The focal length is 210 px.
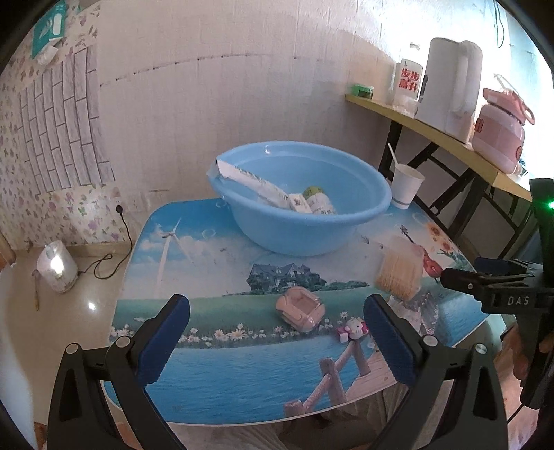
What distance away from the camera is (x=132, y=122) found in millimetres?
543

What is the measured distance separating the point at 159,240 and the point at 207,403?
0.803 ft

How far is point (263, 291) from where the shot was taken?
244mm

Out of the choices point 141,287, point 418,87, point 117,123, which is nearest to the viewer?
point 141,287

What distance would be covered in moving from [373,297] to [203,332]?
174mm

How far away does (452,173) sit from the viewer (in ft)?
1.50

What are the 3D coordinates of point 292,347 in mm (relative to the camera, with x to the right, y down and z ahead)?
(16, 113, 192)

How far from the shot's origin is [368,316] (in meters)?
0.10

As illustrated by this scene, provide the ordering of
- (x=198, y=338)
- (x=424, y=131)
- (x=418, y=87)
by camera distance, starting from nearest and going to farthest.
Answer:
(x=198, y=338) → (x=424, y=131) → (x=418, y=87)

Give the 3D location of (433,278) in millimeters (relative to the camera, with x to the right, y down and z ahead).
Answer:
(248, 69, 266)

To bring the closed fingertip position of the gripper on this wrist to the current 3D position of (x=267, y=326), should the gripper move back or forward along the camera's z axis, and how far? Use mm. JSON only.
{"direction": "forward", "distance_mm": 78}

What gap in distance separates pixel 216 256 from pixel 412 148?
28.17 inches

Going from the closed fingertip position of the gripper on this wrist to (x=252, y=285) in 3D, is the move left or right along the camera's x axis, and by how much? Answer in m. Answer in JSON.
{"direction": "left", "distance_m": 0.028}

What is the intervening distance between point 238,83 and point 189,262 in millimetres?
583

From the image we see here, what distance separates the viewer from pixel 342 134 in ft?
2.32

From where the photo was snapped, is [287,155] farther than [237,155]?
Yes

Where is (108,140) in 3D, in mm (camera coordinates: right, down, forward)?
(-633, -355, 557)

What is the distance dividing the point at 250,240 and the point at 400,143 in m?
0.66

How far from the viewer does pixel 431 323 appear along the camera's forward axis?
0.21 meters

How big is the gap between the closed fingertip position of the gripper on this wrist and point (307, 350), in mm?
106

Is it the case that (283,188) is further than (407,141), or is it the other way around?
(407,141)

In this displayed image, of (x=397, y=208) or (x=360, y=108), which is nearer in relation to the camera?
(x=397, y=208)

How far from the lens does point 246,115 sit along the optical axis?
0.62m

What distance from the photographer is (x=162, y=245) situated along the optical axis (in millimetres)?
289

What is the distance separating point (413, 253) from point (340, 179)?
0.18 meters

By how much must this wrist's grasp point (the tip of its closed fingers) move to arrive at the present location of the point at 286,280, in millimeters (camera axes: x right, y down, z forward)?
(13, 21, 128)

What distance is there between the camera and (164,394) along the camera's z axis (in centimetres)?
13.9
